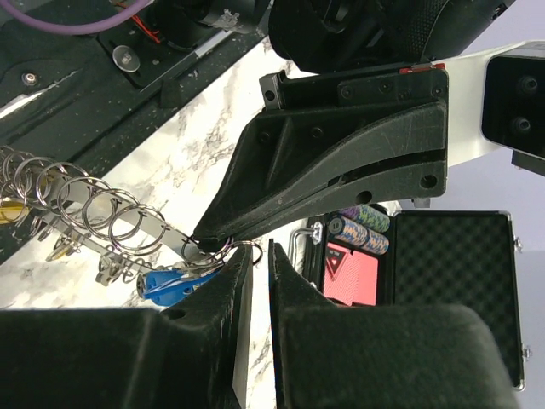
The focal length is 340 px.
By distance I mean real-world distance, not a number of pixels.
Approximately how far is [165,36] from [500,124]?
385 millimetres

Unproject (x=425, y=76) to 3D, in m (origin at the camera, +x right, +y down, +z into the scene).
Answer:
(0.068, -0.059, 0.151)

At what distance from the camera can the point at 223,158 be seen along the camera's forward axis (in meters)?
0.459

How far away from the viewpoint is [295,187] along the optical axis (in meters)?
0.150

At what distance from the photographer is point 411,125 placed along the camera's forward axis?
149 millimetres

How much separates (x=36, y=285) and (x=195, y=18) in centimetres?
30.3

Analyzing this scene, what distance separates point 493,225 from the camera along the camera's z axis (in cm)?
61.0

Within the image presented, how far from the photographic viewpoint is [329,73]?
0.597 feet

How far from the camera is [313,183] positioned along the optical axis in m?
0.153

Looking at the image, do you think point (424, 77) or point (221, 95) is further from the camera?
point (221, 95)

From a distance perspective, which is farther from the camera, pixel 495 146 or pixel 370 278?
pixel 370 278

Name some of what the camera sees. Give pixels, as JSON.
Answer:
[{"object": "keyring", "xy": [94, 213]}]

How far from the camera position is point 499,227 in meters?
0.604

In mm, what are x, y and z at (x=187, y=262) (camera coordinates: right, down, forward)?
(-39, 25, 151)

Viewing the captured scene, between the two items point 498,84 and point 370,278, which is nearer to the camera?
point 498,84

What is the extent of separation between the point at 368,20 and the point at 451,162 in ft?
0.381

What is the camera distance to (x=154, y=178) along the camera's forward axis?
386 millimetres

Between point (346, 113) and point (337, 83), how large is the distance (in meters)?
0.022
